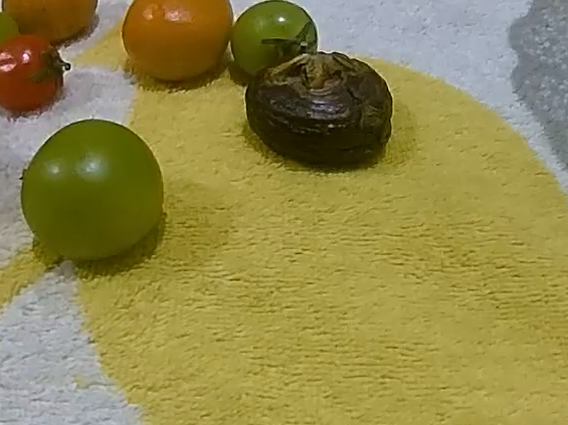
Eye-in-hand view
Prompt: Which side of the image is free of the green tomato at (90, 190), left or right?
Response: Right

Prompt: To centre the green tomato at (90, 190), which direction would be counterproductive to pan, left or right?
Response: Right

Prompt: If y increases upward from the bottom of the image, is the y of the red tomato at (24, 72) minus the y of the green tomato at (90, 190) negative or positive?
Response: Positive

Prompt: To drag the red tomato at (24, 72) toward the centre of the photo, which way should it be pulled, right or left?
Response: Right

